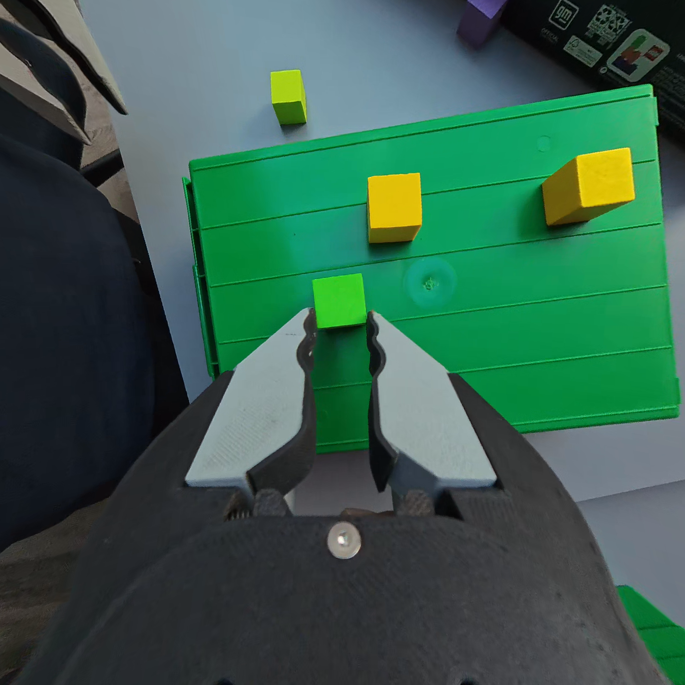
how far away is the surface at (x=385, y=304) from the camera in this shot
roughly 16.7 cm

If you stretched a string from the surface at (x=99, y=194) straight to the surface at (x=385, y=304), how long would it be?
roughly 29.2 cm

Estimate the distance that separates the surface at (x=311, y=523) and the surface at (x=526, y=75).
roughly 37.6 cm

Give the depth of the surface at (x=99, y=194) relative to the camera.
roughly 26.5 cm

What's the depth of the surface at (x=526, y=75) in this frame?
roughly 25.4 cm

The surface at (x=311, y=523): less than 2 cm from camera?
no

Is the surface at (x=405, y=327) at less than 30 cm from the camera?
yes

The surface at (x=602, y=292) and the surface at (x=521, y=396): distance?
roughly 7.3 cm

